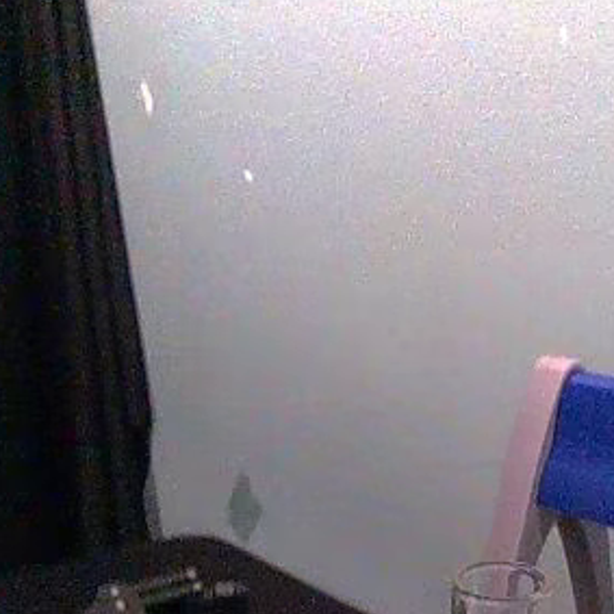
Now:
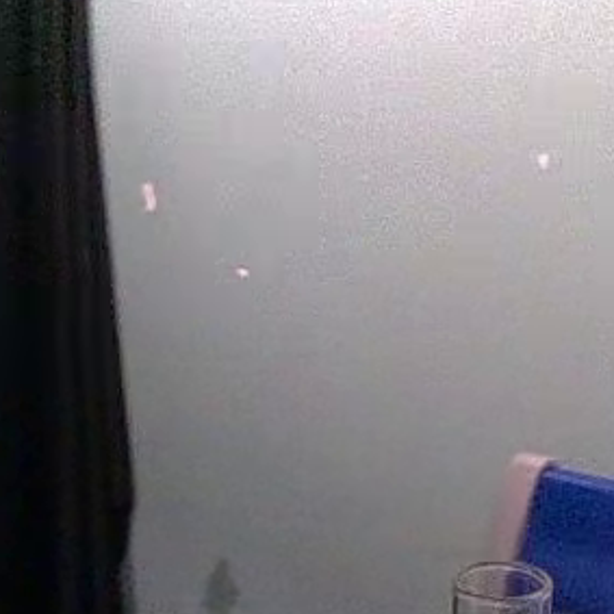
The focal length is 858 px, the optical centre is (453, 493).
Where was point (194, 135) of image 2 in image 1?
[189, 26]
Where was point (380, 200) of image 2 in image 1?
[389, 87]
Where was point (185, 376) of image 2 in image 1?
[196, 288]
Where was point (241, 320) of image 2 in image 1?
[250, 225]
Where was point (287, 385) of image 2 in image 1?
[300, 293]
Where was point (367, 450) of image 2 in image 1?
[385, 358]
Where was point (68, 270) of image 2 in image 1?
[69, 180]
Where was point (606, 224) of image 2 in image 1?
out of view
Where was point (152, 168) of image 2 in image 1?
[148, 64]
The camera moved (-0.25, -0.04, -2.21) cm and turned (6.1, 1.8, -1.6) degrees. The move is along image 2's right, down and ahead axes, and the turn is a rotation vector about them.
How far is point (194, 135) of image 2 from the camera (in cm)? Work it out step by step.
Match in image 1: (189, 26)
Lens distortion: small
Corrected for the turn = (189, 26) rotated by (-6.1, -1.8, 1.6) degrees = (185, 127)
Shift in x = 185 − 194 = -9 px, too small to triangulate
Depth by eye ≈ 83.8 cm
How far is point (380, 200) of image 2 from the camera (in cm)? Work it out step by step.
Match in image 1: (389, 87)
Lens distortion: small
Corrected for the turn = (389, 87) rotated by (-6.1, -1.8, 1.6) degrees = (375, 191)
Shift in y = 191 − 200 = -9 px, too small to triangulate
Depth by eye ≈ 66.0 cm
